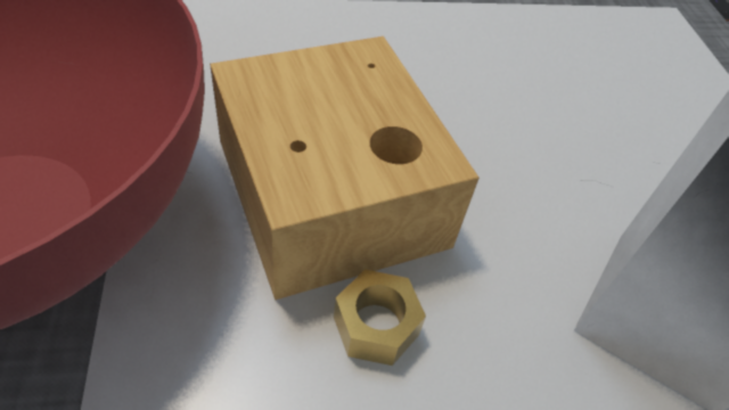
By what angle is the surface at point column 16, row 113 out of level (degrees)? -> 35
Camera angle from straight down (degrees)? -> 40
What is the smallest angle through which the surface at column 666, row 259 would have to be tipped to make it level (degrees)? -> 90
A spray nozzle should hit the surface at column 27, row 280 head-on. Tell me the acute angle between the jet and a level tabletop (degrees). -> 6
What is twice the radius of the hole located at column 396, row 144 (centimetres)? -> 2.7
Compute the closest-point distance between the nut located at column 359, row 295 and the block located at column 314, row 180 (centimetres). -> 0.9
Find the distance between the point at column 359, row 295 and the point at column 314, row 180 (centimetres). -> 6.1
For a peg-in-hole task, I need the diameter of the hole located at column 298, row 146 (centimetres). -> 0.8
